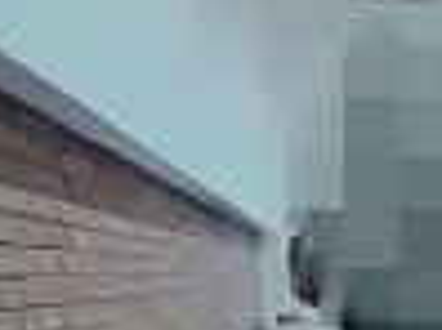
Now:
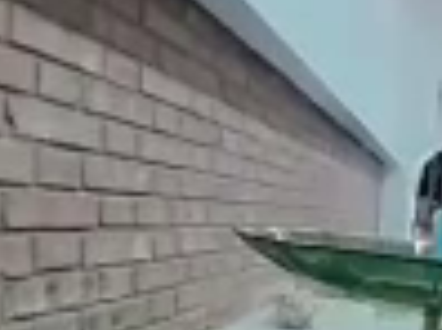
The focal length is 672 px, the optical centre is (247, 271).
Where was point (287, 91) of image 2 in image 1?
[140, 178]
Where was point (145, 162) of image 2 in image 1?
out of view
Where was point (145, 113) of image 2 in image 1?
out of view
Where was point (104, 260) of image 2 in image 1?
out of view
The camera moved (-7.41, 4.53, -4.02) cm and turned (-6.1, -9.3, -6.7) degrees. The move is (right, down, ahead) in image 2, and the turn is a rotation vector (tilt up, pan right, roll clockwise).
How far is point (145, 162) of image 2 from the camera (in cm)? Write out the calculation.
In image 1: out of view, so can't triangulate
Depth by eye ≈ 116.4 cm
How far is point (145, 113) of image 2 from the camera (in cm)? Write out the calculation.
In image 1: out of view, so can't triangulate
Depth by eye ≈ 115.3 cm
